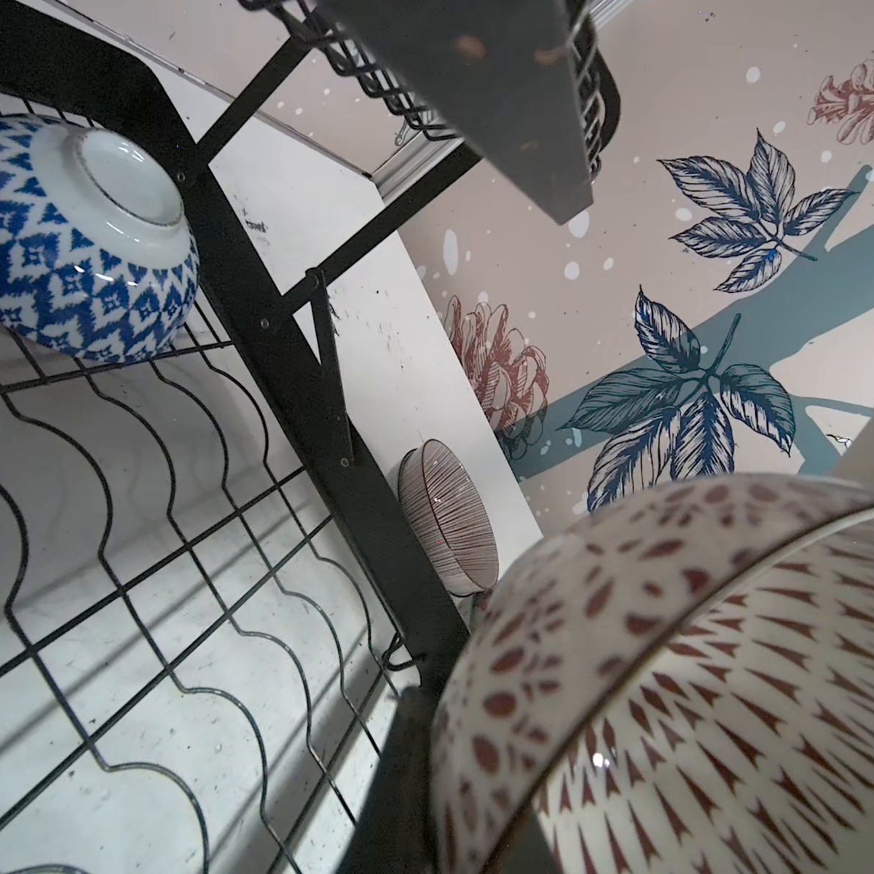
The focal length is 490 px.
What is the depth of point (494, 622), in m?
0.077
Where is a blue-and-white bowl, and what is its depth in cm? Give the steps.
Position in the image: (49, 264)
Edges: (0, 322), (119, 135)
Size in the image = sqrt((119 - 0)^2 + (322 - 135)^2) = 222 px
Actual size ≈ 9.2 cm
Distance from the camera = focal length * actual size / size in the image = 490 * 9.2 / 222 = 20.3 cm
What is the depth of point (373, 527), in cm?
32.8
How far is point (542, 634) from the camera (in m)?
0.066
